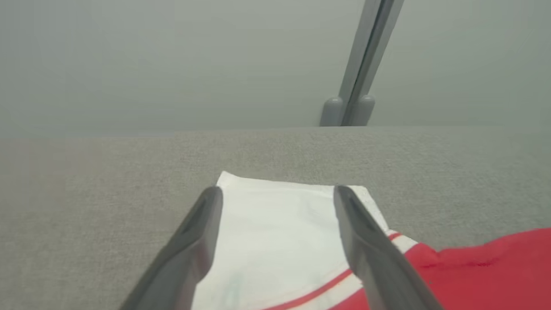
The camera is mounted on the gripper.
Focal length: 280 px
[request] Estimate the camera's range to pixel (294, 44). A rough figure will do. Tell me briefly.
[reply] Roughly 484 millimetres.
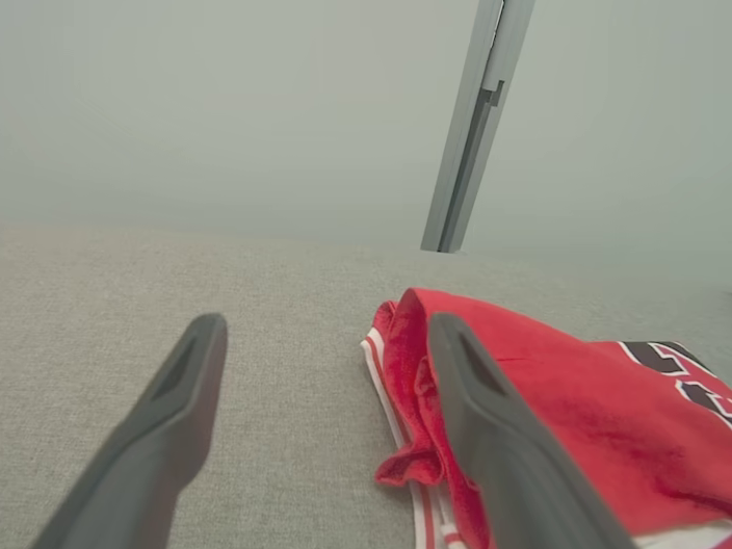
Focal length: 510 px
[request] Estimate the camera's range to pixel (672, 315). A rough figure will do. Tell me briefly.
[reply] Roughly 440 millimetres.
